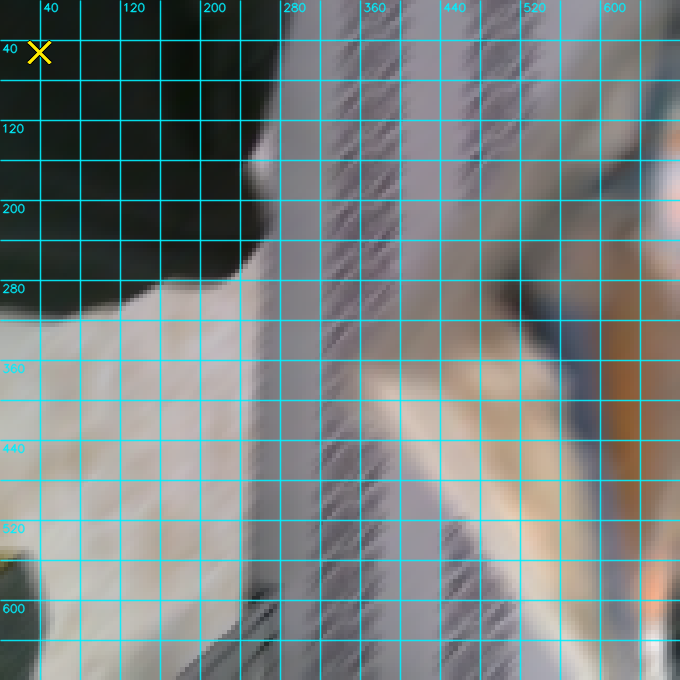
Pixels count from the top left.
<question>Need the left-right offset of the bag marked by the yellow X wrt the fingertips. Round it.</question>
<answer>left by 11 cm</answer>
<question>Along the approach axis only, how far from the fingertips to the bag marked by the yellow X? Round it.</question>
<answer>18 cm</answer>
